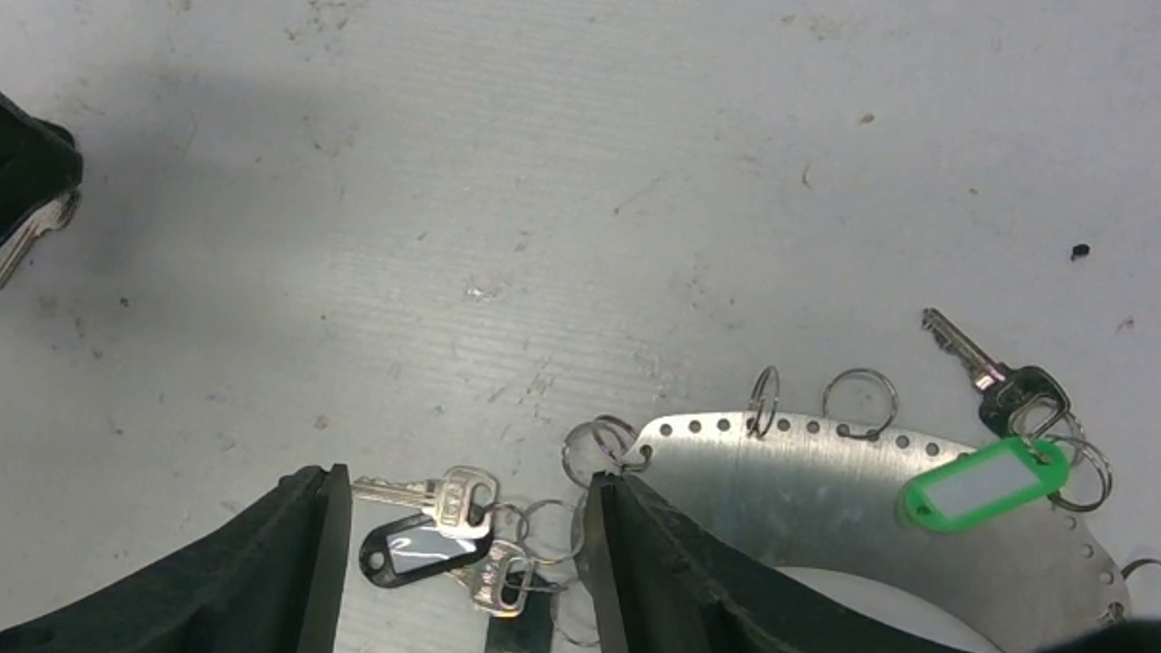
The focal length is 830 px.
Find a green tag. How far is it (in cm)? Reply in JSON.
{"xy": [995, 478], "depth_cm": 25.5}
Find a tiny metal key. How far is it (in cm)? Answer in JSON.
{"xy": [1024, 386], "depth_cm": 26.5}
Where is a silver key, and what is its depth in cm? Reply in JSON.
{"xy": [438, 497], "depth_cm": 29.2}
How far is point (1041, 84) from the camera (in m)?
0.277
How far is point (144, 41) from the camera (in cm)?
33.3
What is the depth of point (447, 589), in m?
0.289
